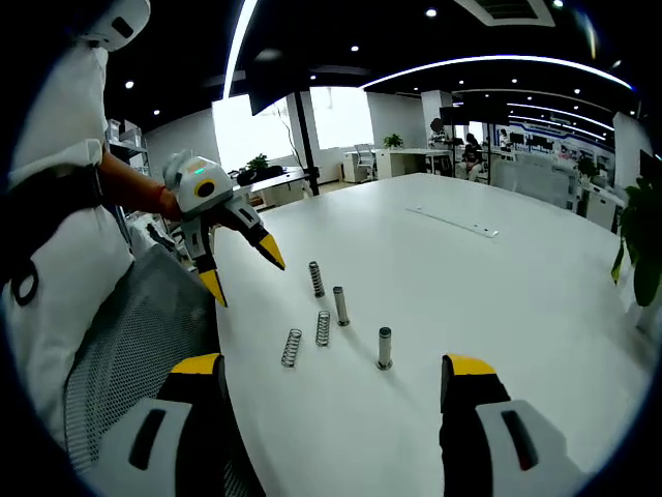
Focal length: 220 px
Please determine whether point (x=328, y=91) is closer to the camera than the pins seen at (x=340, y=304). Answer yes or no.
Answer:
no
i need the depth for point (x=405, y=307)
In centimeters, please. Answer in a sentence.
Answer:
The distance from the camera to point (x=405, y=307) is 28.9 centimeters.
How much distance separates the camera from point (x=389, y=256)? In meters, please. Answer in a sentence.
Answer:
Measured from the camera, point (x=389, y=256) is 0.417 meters away.
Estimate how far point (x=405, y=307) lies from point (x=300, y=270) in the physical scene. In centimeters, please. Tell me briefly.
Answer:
Straight-line distance, point (x=300, y=270) to point (x=405, y=307): 21.5 centimeters.
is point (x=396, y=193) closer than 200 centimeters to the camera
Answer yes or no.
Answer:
yes
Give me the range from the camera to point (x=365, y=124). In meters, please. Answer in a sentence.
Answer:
From the viewpoint of this photo, point (x=365, y=124) is 4.868 meters away.
